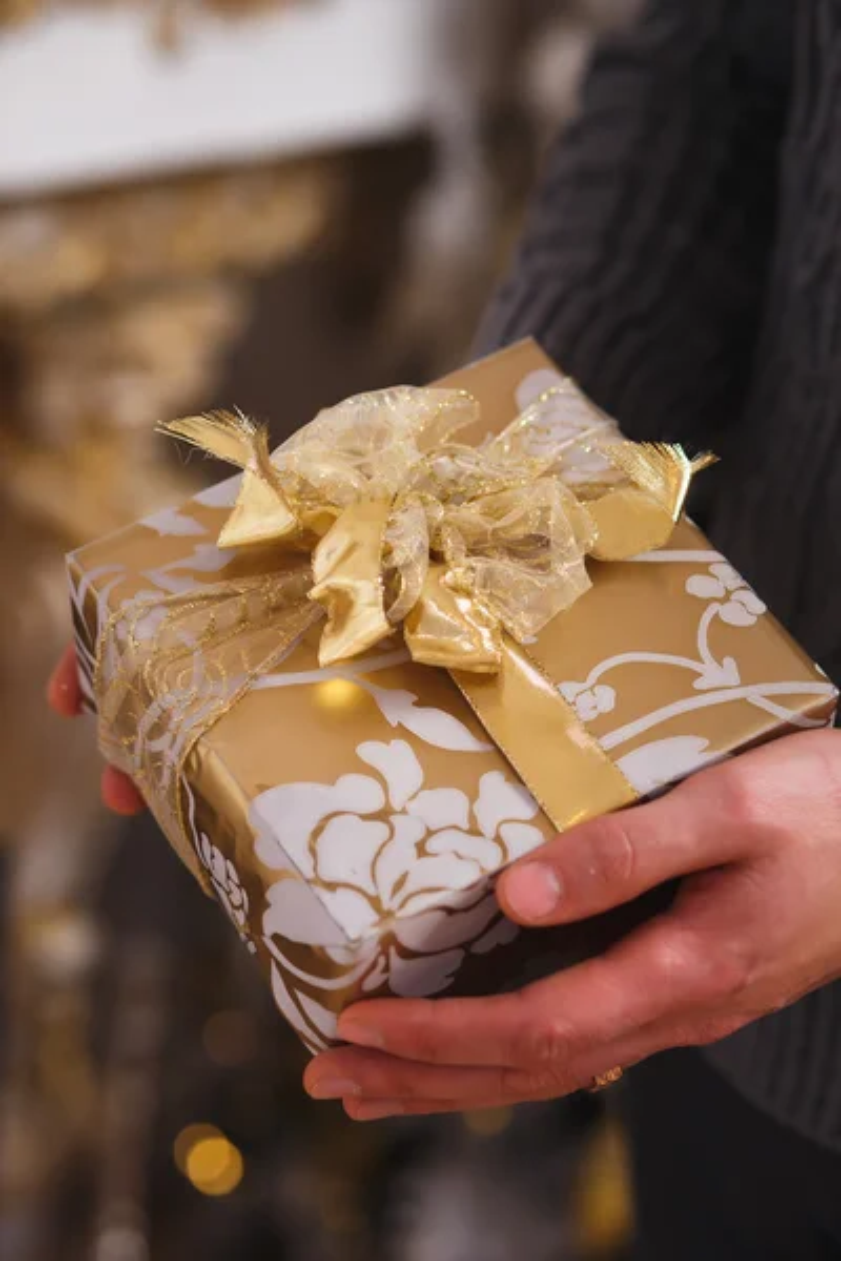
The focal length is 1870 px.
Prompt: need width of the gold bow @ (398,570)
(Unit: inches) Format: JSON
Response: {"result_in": 7}

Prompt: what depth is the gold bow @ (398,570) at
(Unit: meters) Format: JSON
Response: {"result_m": 0.48}

